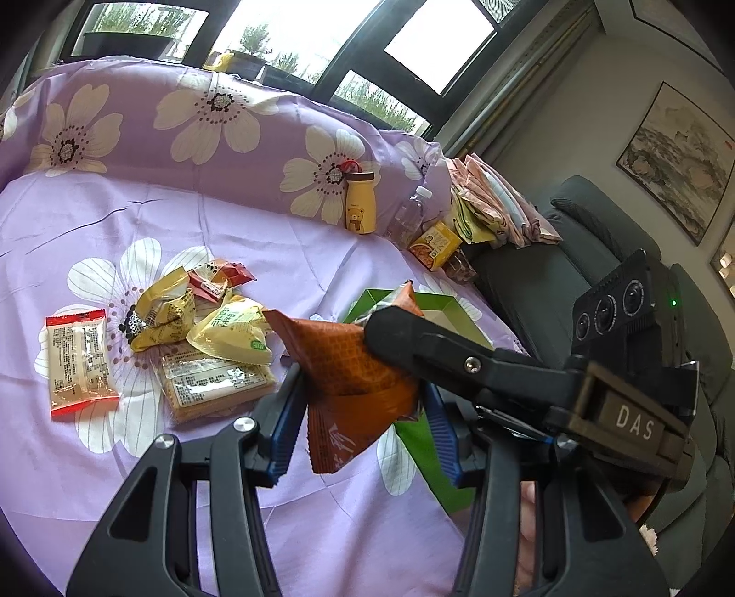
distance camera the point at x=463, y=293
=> I'd say 74.9 centimeters.
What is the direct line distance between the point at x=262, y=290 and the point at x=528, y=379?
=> I'd say 32.4 centimeters.
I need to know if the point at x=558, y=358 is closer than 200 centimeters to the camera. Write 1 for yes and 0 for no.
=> 1
